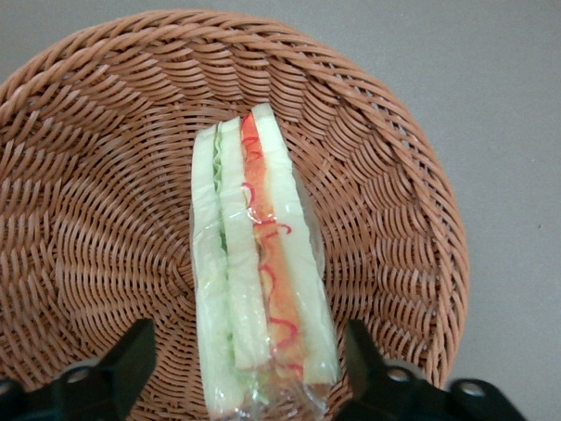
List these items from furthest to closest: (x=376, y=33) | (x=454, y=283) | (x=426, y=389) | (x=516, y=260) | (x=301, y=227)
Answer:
(x=516, y=260), (x=376, y=33), (x=454, y=283), (x=301, y=227), (x=426, y=389)

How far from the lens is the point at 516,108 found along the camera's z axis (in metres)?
0.230

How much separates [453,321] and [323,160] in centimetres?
11.6

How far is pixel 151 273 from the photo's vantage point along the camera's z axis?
0.238 meters

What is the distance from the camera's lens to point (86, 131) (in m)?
0.218

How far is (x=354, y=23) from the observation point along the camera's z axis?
0.735 feet

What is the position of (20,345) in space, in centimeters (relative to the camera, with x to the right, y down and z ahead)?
(-16.6, 8.6, 22.8)

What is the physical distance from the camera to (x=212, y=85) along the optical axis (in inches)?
8.23

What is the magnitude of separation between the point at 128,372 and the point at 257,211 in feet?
0.253

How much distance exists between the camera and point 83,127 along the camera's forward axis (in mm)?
215

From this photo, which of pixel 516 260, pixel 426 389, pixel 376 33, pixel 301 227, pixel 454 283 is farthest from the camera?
pixel 516 260

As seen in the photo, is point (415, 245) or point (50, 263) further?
point (50, 263)

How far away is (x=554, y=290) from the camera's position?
248mm

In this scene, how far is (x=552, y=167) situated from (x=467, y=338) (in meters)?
0.129

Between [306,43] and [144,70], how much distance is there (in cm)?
8.9

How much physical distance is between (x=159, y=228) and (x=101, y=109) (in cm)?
7.9

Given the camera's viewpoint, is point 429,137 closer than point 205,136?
No

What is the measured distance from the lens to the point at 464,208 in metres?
0.240

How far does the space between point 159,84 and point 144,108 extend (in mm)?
22

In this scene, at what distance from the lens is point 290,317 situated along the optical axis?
0.127m

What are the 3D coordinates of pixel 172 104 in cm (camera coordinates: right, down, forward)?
(-6.7, -6.6, 22.2)

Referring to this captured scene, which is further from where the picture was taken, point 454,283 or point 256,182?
point 454,283

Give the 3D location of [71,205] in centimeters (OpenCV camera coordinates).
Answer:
(-13.6, -0.3, 23.3)
